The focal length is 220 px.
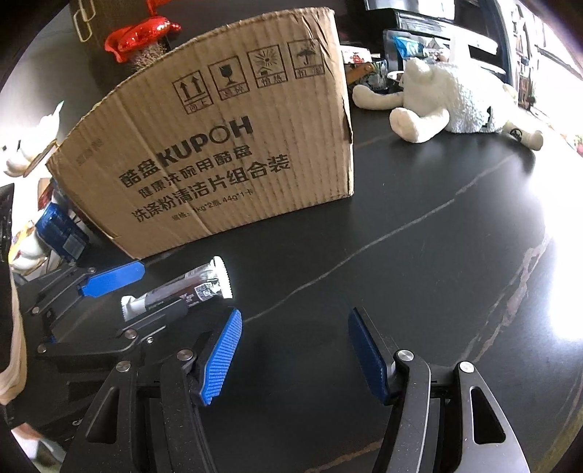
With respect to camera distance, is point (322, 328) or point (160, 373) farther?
point (322, 328)

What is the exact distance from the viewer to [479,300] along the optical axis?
11.1 centimetres

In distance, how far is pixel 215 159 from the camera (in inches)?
5.17

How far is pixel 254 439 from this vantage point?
0.312 ft

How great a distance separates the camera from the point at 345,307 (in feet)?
0.440

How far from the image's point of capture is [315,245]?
166mm

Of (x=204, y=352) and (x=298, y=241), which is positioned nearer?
(x=204, y=352)

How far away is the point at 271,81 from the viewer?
9.6 cm

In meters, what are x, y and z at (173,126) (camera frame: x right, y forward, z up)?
(-0.072, 0.104, 0.074)

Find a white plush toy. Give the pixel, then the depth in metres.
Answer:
(448, 105), 0.191 metres

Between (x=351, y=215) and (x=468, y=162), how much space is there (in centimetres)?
17.3

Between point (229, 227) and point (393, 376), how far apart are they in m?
0.165

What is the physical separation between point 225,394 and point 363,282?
0.379ft

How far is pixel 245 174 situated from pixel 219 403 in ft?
0.503

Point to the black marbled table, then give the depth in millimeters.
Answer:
(419, 254), 142 millimeters

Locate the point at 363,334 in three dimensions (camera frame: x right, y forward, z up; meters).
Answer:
(0.030, 0.090, -0.037)

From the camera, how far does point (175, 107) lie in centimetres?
9.5

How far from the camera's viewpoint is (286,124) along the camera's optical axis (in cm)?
12.1

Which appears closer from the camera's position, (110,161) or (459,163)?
(110,161)
